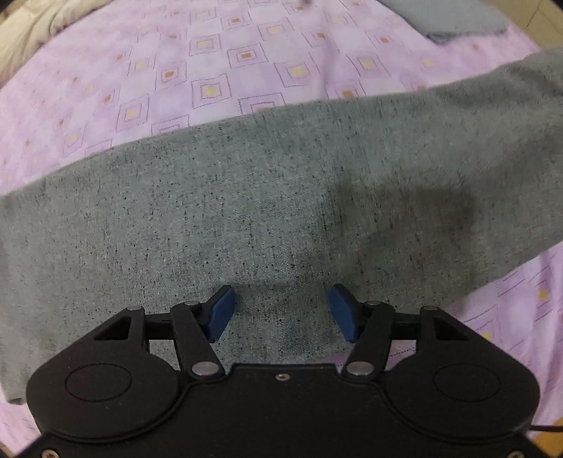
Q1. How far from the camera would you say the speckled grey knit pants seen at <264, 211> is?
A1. Approx. 14.5 centimeters

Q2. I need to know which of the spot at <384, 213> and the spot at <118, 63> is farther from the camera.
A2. The spot at <118, 63>

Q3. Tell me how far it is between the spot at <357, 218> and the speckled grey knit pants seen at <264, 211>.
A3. Approx. 5.2 centimeters

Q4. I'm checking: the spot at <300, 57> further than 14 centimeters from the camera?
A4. Yes

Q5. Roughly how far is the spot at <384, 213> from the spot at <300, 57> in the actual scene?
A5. Approx. 14.5 centimeters

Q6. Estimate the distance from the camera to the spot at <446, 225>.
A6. Approx. 14.1 centimeters

